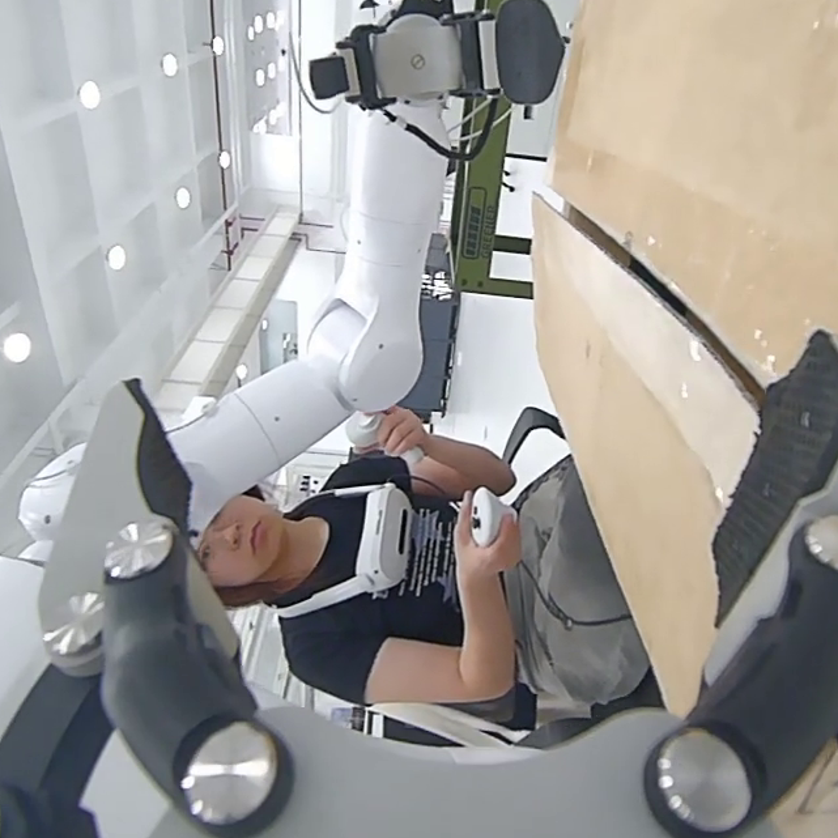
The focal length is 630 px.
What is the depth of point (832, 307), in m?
0.11
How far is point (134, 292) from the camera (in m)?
6.02
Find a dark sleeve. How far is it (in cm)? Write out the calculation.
Pixel: (331, 658)
Edges: (328, 693), (335, 628)
Size in pixels = √((335 − 328)² + (693 − 628)²) = 65 px
Physical size ≈ 9.0 cm
Distance from the camera = focal length × physical size / size in pixels = 630 × 9.0 / 65 = 87.2 cm
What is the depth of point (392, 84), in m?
0.39
